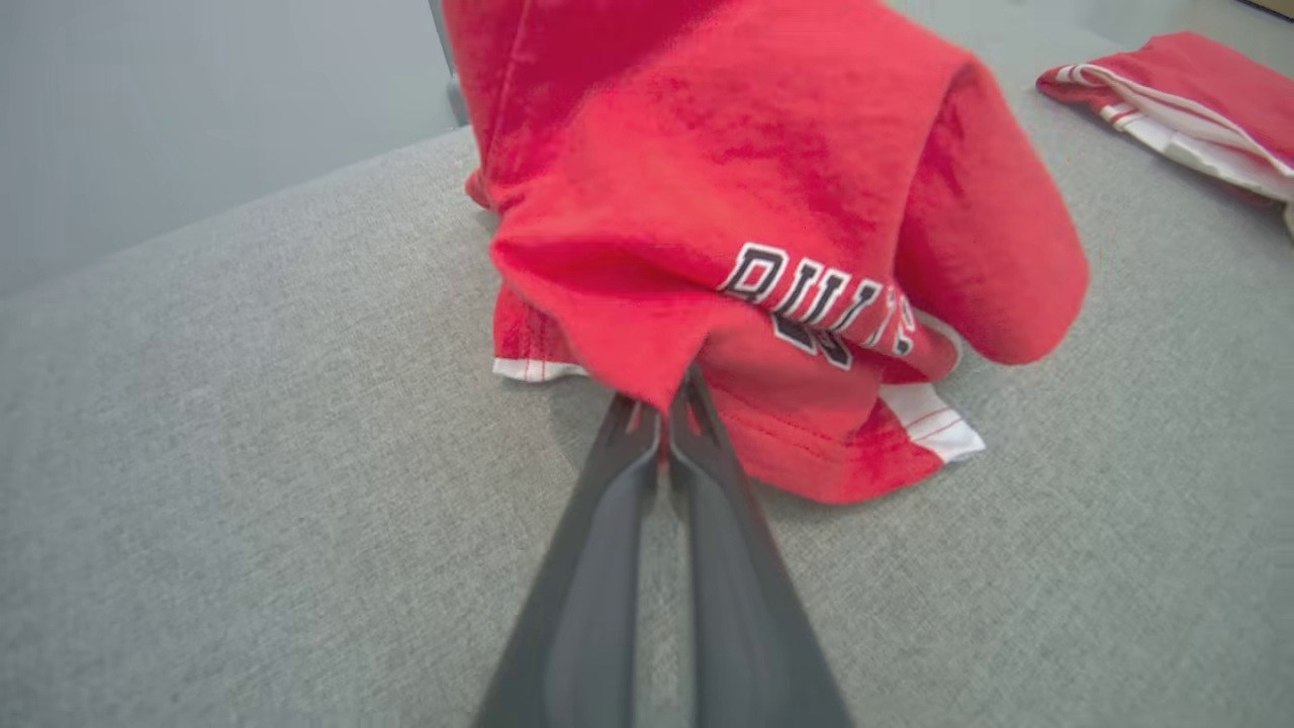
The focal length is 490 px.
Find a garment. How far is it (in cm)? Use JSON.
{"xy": [758, 182], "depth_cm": 10.3}
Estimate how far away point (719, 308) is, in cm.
10.1
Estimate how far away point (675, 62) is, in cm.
10.6
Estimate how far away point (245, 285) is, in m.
0.212
